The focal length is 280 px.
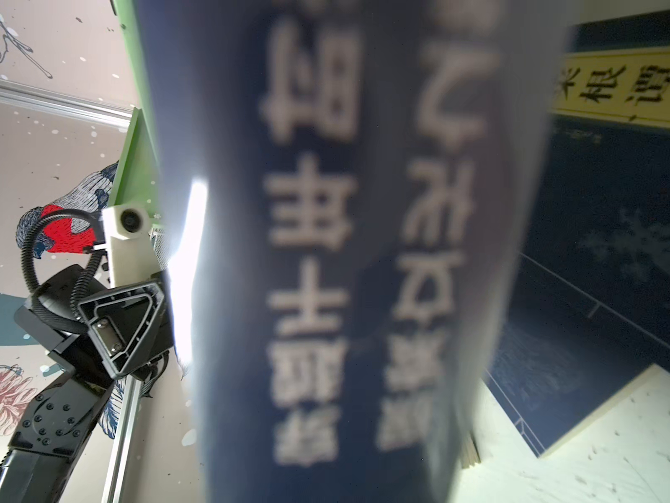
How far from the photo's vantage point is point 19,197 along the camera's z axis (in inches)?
24.93

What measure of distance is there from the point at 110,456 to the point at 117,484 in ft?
0.17

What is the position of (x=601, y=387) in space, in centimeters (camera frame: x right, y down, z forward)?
(13.9, 6.6, 15.4)

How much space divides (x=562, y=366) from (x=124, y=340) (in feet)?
1.01

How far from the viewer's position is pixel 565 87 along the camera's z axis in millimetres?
170

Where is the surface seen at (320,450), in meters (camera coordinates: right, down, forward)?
(-0.004, 0.048, 0.074)

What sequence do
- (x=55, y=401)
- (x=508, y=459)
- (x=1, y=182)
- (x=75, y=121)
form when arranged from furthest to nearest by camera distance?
(x=75, y=121) > (x=1, y=182) > (x=55, y=401) > (x=508, y=459)

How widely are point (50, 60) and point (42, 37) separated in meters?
0.05

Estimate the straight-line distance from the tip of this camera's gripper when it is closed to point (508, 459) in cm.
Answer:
19.1

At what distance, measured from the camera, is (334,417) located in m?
0.07

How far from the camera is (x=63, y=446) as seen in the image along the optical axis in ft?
0.92

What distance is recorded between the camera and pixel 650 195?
134mm

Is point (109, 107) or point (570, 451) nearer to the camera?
point (570, 451)

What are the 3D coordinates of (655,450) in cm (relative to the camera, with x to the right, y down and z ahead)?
(15.2, 8.9, 14.2)

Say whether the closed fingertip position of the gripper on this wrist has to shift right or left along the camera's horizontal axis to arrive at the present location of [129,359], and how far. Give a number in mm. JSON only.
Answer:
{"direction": "left", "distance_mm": 158}

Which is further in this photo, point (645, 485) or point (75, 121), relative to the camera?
point (75, 121)

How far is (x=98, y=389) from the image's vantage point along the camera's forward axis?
29.4 centimetres

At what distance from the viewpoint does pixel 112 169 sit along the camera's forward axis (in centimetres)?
72.3

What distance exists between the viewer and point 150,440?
0.61 m

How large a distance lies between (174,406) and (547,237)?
76.8 centimetres

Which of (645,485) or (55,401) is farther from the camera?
(55,401)

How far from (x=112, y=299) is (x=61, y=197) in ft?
2.25

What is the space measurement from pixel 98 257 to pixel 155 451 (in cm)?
53.7

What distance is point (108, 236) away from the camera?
25.9 centimetres

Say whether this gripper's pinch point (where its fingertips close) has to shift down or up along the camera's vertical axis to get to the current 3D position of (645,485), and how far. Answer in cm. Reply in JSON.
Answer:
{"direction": "down", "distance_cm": 5.7}

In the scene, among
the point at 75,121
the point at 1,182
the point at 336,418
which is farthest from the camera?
the point at 75,121

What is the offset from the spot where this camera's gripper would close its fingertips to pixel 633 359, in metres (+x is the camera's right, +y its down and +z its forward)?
(0.149, 0.000, 0.049)
